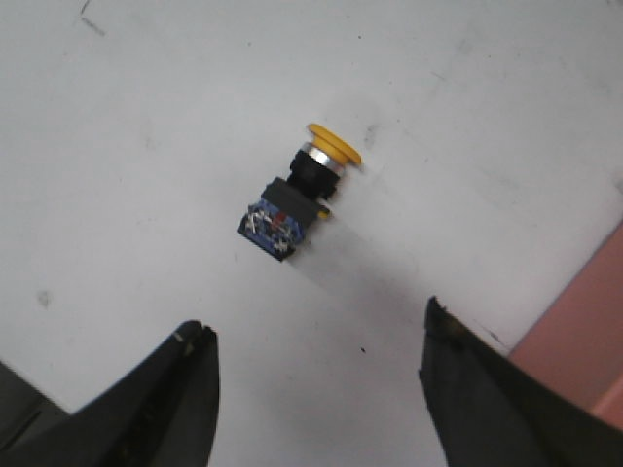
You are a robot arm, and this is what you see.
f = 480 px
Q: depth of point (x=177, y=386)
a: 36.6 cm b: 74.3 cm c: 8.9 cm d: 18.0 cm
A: c
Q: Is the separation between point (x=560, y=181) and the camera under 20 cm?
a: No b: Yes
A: a
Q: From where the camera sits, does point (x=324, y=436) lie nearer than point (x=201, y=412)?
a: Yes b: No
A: b
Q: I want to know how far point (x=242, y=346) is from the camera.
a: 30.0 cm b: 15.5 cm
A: a
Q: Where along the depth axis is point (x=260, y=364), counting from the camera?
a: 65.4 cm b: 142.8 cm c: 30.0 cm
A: c
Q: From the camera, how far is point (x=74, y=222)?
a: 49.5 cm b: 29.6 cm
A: b
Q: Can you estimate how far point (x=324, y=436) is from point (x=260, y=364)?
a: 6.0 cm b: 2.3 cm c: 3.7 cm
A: a
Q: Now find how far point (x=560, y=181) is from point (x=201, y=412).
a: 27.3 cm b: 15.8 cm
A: a
